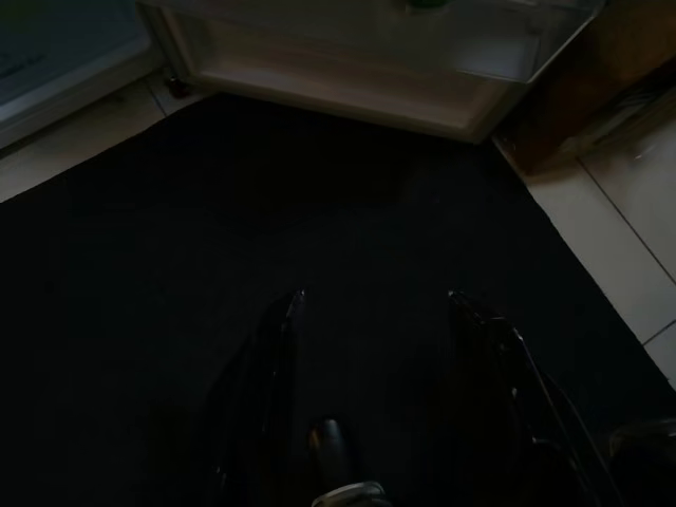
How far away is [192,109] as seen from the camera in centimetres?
71.6

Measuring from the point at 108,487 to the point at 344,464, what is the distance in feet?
1.08

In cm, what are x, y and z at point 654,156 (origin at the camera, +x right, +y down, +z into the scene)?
(56.3, -16.9, 76.3)

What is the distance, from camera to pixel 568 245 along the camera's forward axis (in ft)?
2.35

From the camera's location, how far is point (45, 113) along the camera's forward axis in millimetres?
644

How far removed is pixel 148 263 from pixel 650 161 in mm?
878

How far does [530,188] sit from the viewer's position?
2.403 ft

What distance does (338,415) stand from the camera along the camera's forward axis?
0.63 m

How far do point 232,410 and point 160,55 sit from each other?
2.432 feet

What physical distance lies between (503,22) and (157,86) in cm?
57.2

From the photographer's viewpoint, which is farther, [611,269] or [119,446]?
[611,269]

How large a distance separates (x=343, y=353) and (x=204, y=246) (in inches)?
10.81

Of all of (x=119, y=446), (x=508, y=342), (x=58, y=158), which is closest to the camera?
(x=508, y=342)

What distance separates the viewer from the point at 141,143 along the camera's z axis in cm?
69.9

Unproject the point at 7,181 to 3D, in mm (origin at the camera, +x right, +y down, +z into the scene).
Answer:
(-523, -110, 666)

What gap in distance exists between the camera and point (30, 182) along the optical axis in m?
0.67

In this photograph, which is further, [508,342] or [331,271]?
[331,271]

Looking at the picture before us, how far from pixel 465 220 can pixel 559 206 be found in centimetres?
17.1

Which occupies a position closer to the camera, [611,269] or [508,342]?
[508,342]

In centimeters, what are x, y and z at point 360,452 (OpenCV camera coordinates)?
(2.8, 29.3, 61.7)

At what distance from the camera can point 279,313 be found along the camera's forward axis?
0.10 metres

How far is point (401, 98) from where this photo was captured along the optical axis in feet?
2.14

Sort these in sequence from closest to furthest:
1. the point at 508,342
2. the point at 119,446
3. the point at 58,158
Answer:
the point at 508,342
the point at 119,446
the point at 58,158
